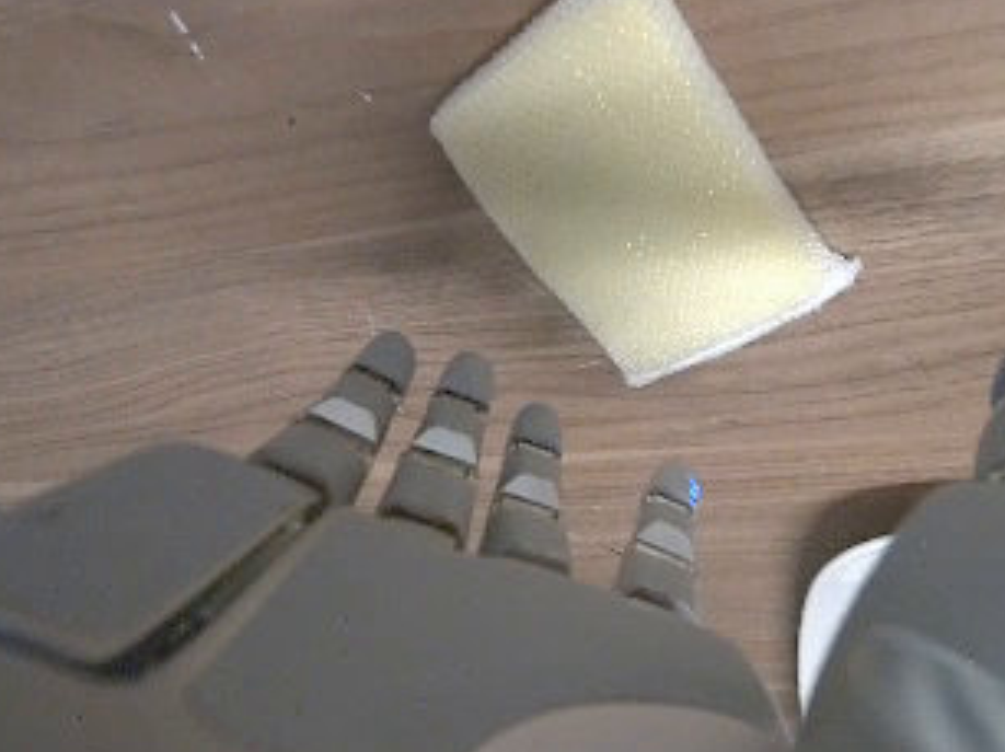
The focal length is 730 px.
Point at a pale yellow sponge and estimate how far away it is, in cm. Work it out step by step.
Position in the image: (596, 136)
Edges: (530, 26), (740, 344)
Size in pixels = sqrt((740 - 530)^2 + (344 - 26)^2) = 381 px
Real size: about 10.4 cm
Distance from the camera = focal length * real size / size in pixels = 730 * 10.4 / 381 = 19.9 cm
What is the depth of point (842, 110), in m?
0.188
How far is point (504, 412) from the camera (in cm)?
29.0
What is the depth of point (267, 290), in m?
0.270
